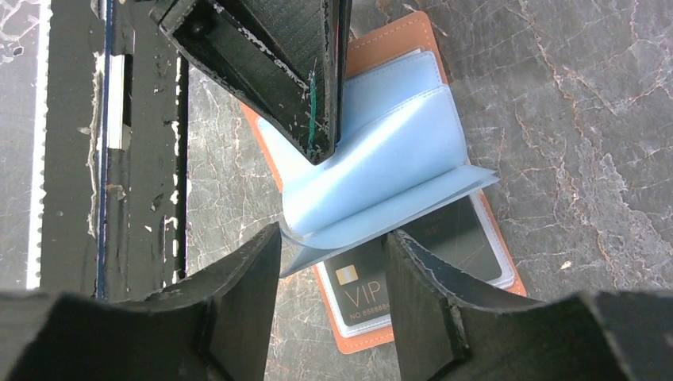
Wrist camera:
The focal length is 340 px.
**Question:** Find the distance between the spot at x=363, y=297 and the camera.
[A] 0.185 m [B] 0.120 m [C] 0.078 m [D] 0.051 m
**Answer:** [A] 0.185 m

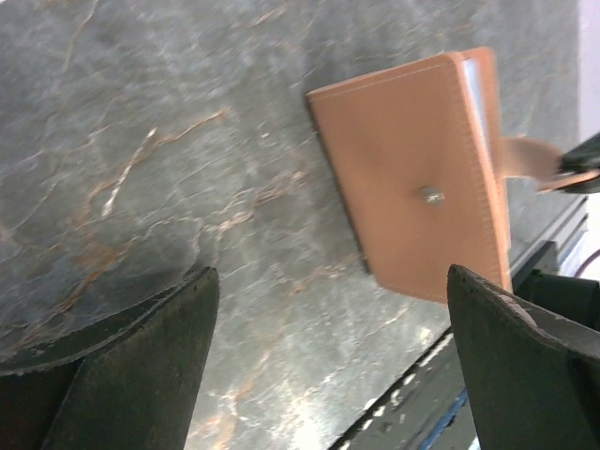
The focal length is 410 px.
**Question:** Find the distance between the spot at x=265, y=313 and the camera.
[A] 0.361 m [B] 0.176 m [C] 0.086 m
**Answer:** [B] 0.176 m

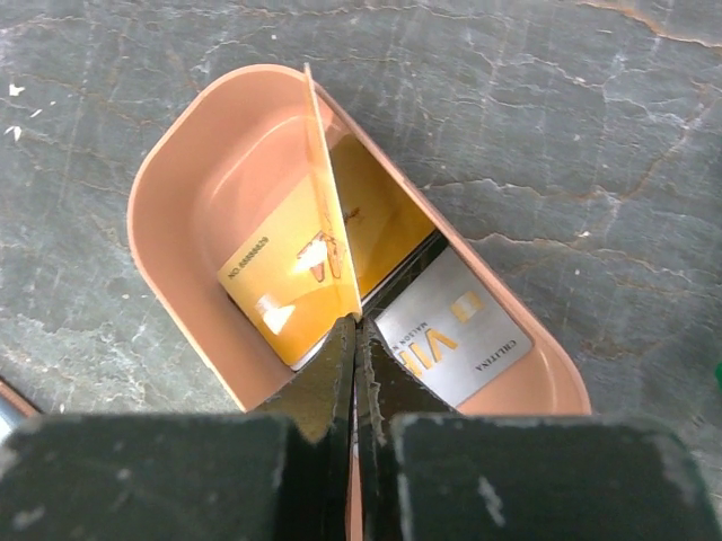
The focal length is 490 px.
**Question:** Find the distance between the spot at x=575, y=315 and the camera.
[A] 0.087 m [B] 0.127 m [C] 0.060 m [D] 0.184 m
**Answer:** [D] 0.184 m

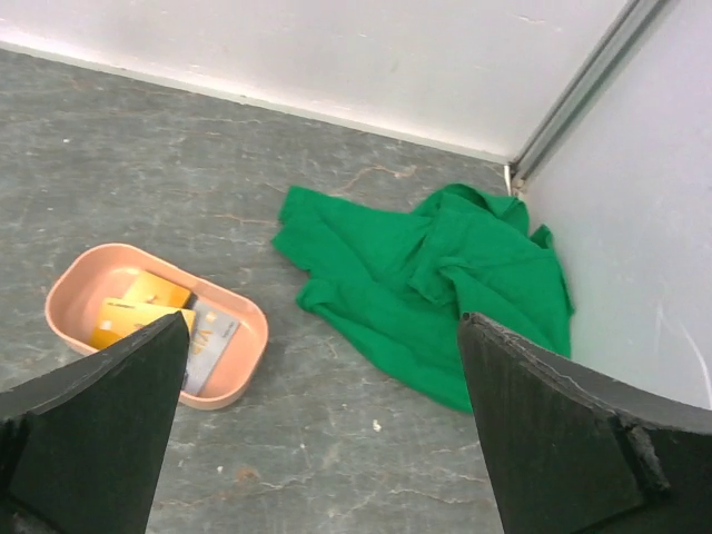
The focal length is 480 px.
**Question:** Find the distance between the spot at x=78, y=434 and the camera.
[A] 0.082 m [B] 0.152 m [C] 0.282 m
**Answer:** [A] 0.082 m

